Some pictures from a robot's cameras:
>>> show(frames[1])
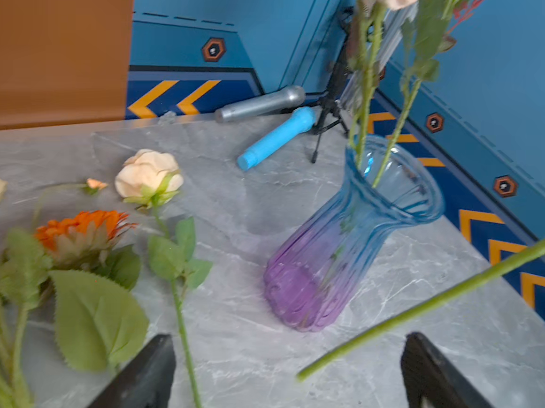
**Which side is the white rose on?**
Left

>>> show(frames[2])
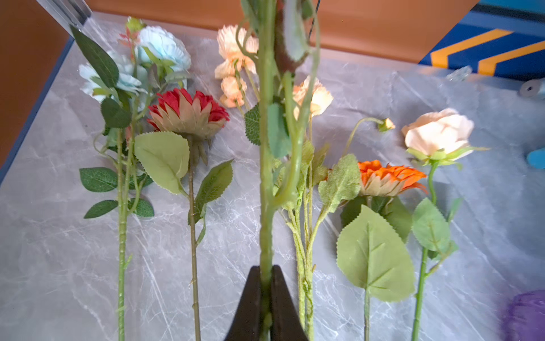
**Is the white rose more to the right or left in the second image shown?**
Right

